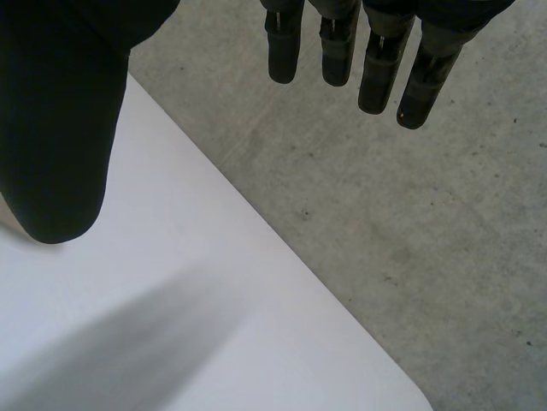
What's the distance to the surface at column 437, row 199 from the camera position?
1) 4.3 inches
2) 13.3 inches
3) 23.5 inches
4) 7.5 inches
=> 3
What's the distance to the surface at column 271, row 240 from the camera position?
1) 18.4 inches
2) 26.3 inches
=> 2
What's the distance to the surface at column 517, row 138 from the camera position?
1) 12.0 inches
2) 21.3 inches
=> 2
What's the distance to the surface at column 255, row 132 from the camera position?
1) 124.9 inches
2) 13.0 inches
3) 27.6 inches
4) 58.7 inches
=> 3
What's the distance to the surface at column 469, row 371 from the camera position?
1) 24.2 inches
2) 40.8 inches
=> 1
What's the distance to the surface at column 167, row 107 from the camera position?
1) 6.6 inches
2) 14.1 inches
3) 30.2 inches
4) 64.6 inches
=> 3
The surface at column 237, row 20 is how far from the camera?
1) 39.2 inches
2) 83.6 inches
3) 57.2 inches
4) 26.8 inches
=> 4
